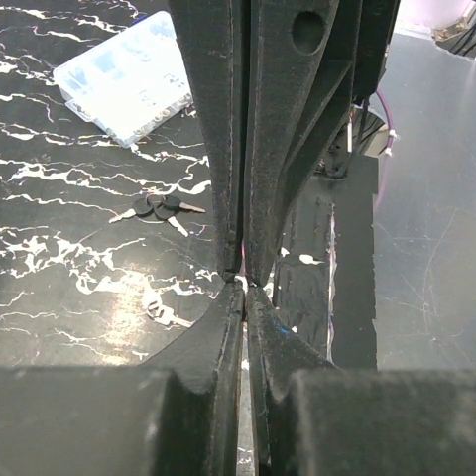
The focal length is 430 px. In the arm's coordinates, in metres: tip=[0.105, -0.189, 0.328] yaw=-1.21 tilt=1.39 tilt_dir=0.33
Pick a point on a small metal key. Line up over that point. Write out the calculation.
Small metal key: at (161, 313)
Going straight down, the gripper lands at: (243, 293)
Gap right in the picture ≈ -0.038 m
Gap up in the picture ≈ 0.100 m (measured in the arm's xy plane; from this camera angle, the point appears below the landing spot)
Picture right, in the arm's axes = (cos(yaw), sin(yaw)) = (cos(-1.21), sin(-1.21)) = (0.353, -0.936)
Picture up, in the arm's axes = (-sin(yaw), cos(yaw)) = (0.936, 0.353)
Move = gap right * picture right + gap up * picture up = -0.038 * (0.353, -0.936) + 0.100 * (0.936, 0.353) = (0.080, 0.071) m
New position = tip + move = (0.105, -0.189) + (0.080, 0.071) = (0.185, -0.118) m
Distance to move = sqrt(0.080^2 + 0.071^2) = 0.107 m
Lined up already (within 0.02 m)? 0.107 >= 0.02, so no
